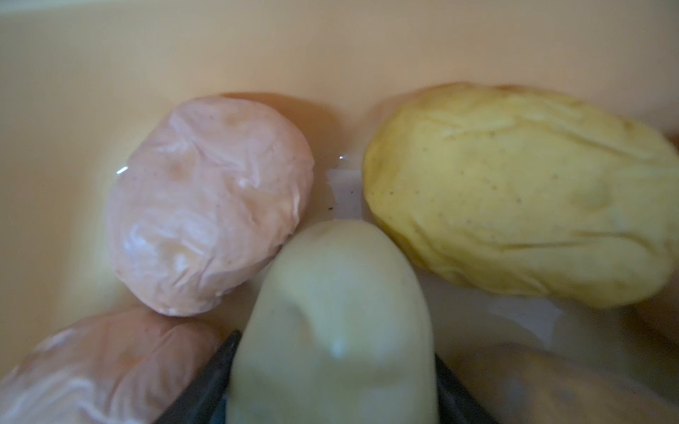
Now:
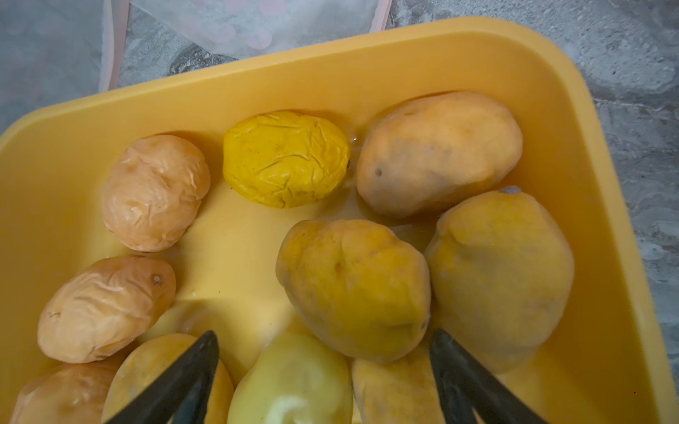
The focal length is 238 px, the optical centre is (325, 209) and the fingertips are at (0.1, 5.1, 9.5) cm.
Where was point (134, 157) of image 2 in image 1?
[186, 144]
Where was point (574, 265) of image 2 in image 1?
out of view
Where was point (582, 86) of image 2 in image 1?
out of view
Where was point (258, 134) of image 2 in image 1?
[518, 148]
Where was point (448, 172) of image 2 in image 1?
out of view
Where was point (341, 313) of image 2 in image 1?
out of view
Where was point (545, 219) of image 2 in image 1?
out of view
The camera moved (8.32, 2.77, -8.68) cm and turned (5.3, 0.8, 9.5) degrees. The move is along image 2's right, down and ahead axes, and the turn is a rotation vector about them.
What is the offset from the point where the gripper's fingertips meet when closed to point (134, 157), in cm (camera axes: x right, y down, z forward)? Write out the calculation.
Match in image 1: (186, 144)
Lens distortion: small
Without the rotation = (186, 144) rotated by (-5.3, -0.8, -9.5) degrees = (177, 190)
Disparity in x = 177 - 134 = 43 px
Pixels from centre = 177 - 325 = -148 px
Depth = (focal length * move right - pixels from centre * move ahead) / disparity = (238 * 8.32 - (-148) * (-8.68)) / 43 = (1980.16 - 1284.64) / 43 = 695.52 / 43 = 16.2 cm
Right of the camera: about -13.0 cm
Down from the camera: about -3.3 cm
From the fingertips = (right, down, depth) - fingertips = (-13.0, -3.3, 16.2) - (0.1, 5.1, 9.5) = (-13.1, -8.4, 6.7) cm
Would closing now pinch that exact spot? no
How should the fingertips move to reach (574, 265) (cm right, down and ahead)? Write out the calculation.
Match in image 1: out of view, so can't triangulate
Depth by eye: about 10.8 cm
Right of the camera: about 11.4 cm
Down from the camera: about 2.4 cm
From the fingertips = (right, down, depth) - fingertips = (11.4, 2.4, 10.8) - (0.1, 5.1, 9.5) = (11.3, -2.7, 1.3) cm
Would closing now pinch that exact spot? no
